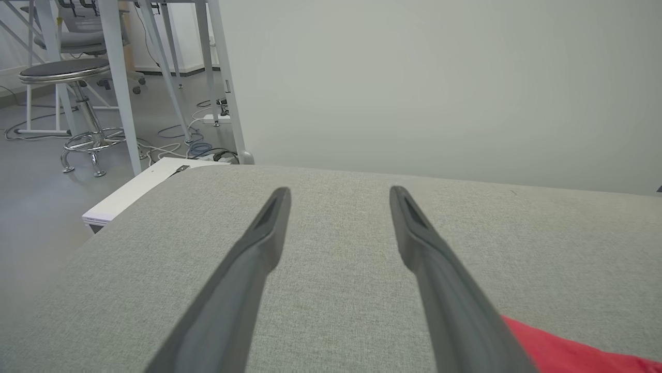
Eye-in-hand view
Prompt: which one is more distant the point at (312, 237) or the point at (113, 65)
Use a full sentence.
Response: Of the pair the point at (312, 237) and the point at (113, 65), the one farther out is the point at (113, 65).

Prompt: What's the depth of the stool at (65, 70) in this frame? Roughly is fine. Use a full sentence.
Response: The stool at (65, 70) is at a depth of 37 in.

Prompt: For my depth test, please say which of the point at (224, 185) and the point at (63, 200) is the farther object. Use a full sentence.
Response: In this photo, of the point at (224, 185) and the point at (63, 200), the more distant one is the point at (63, 200).

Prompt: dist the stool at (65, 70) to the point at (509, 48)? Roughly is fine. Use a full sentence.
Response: A straight line from the stool at (65, 70) to the point at (509, 48) would be 59 in long.

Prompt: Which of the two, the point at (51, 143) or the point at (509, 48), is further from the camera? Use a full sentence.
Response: Of the pair the point at (51, 143) and the point at (509, 48), the one farther out is the point at (51, 143).

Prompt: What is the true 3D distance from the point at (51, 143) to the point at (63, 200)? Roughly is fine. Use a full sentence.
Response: The actual distance between the point at (51, 143) and the point at (63, 200) is close to 33 in.

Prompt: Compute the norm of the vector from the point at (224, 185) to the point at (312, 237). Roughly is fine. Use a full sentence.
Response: The distance separating the point at (224, 185) and the point at (312, 237) is roughly 8 in.

